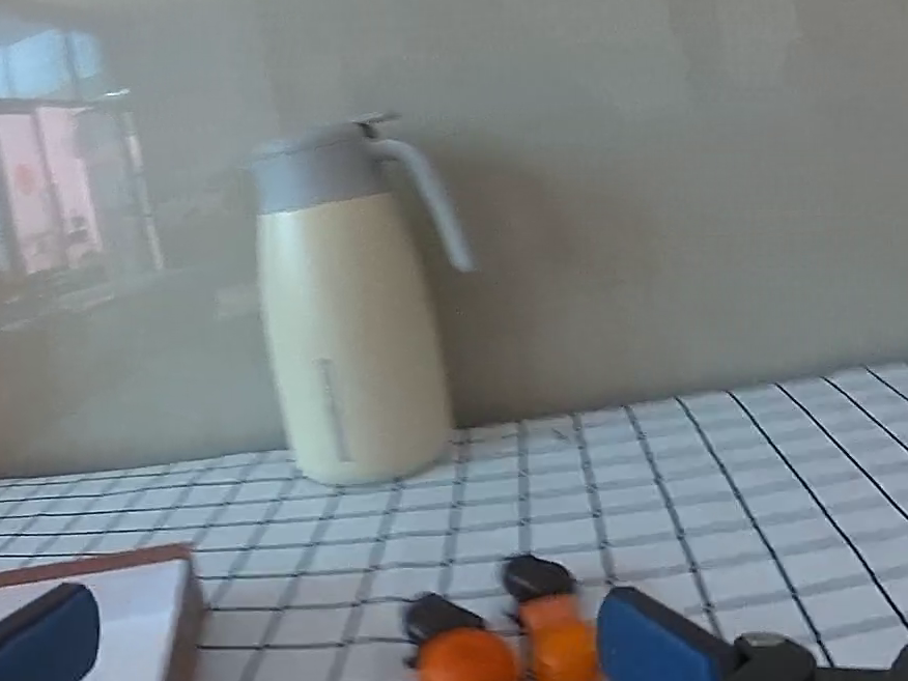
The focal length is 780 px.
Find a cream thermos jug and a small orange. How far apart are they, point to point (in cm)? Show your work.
Cream thermos jug: at (343, 292), depth ~ 55.4 cm
Small orange: at (463, 672), depth ~ 30.3 cm
Offset across the image ~ 19.8 cm
Depth offset = 55.4 - 30.3 = 25.1 cm
Total distance = sqrt(offset across the image**2 + depth offset**2) = sqrt(19.8**2 + 25.1**2) = 32.0 cm
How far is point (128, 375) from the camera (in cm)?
74.1
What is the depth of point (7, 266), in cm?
73.5
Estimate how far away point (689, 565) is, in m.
0.390
